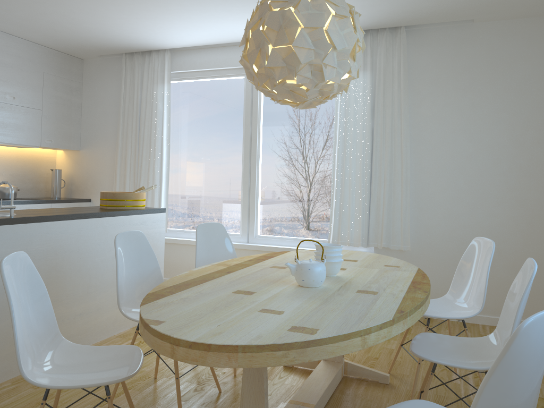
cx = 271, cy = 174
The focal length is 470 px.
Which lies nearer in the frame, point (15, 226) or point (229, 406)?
point (229, 406)

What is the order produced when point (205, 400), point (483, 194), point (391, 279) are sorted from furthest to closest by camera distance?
1. point (483, 194)
2. point (205, 400)
3. point (391, 279)

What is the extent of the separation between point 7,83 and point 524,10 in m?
5.03

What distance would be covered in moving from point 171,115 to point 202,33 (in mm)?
1161

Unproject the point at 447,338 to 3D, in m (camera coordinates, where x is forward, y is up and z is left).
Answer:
(2.27, -0.79, -0.85)

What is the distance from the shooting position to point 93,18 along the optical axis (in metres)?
4.43

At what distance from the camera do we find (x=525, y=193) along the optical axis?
160 inches

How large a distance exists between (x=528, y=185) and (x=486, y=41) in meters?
1.33

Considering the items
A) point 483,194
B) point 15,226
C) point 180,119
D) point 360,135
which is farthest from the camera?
point 180,119

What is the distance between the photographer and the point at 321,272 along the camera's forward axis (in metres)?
2.11

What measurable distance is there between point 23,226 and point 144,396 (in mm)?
1233

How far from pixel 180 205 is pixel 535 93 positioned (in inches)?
149

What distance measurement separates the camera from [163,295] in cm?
191

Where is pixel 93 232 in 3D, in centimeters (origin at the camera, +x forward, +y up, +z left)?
(338, -42, 128)

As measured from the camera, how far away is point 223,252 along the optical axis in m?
3.44

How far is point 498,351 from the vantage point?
6.78ft

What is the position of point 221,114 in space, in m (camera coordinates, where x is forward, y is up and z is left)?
(5.30, 0.67, 0.57)

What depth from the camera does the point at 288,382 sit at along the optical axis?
2823 mm

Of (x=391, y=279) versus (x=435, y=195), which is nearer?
(x=391, y=279)

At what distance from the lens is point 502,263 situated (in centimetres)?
412

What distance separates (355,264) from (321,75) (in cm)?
117

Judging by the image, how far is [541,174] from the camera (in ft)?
13.2

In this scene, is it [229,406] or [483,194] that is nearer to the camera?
[229,406]
